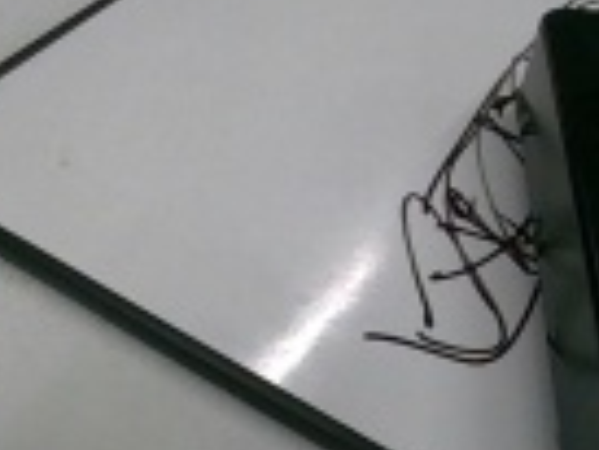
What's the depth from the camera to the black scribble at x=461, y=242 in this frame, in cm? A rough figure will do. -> 19 cm
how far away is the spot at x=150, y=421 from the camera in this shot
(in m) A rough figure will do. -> 0.16 m
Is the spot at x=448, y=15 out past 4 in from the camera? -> Yes
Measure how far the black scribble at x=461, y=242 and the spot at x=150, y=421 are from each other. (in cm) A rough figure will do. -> 7 cm
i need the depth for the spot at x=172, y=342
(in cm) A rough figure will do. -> 17 cm
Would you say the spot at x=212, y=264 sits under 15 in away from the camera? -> Yes
